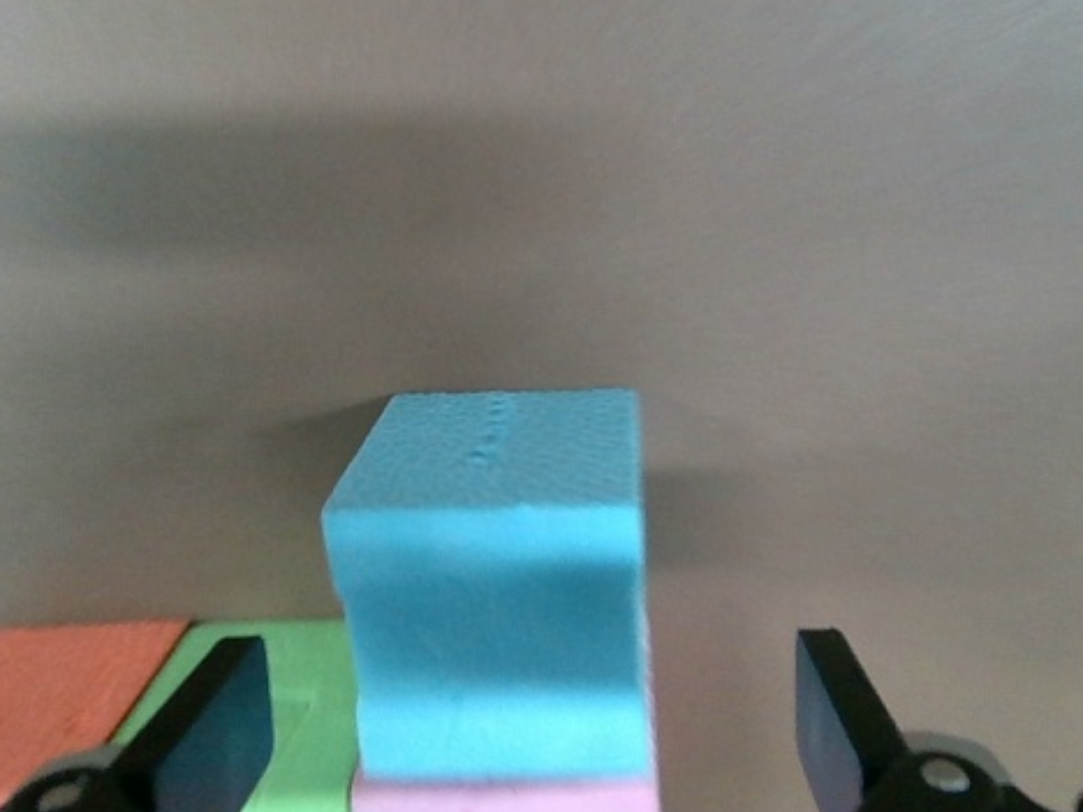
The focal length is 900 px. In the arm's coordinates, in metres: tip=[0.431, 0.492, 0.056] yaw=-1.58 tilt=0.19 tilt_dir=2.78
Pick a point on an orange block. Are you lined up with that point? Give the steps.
Orange block: pixel (21, 697)
Where the gripper would land: (536, 644)
Gap right in the image ≈ -0.131 m
Gap up in the image ≈ -0.044 m
Image right, in the arm's axes = (cos(yaw), sin(yaw)) = (cos(-1.58), sin(-1.58)) = (-0.009, -1.000)
Image up, in the arm's axes = (-sin(yaw), cos(yaw)) = (1.000, -0.009)
Move = gap right · image right + gap up · image up = -0.131 · (-0.009, -1.000) + (-0.044) · (1.000, -0.009) = (-0.043, 0.131) m
Goal = tip + move = (0.431, 0.492) + (-0.043, 0.131) = (0.388, 0.623) m
Length of the move = √((-0.043)² + 0.131²) = 0.138 m
Lined up (within 0.02 m)? 0.138 ≥ 0.02, so no
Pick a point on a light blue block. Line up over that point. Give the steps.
Light blue block: pixel (484, 512)
Where the gripper would land: (536, 644)
Gap right in the image ≈ -0.008 m
Gap up in the image ≈ 0.028 m
Image right, in the arm's axes = (cos(yaw), sin(yaw)) = (cos(-1.58), sin(-1.58)) = (-0.009, -1.000)
Image up, in the arm's axes = (-sin(yaw), cos(yaw)) = (1.000, -0.009)
Move = gap right · image right + gap up · image up = -0.008 · (-0.009, -1.000) + 0.028 · (1.000, -0.009) = (0.028, 0.008) m
Goal = tip + move = (0.431, 0.492) + (0.028, 0.008) = (0.459, 0.500) m
Length of the move = √(0.028² + 0.008²) = 0.029 m
Lined up before the move (within 0.02 m)? 0.029 ≥ 0.02, so no
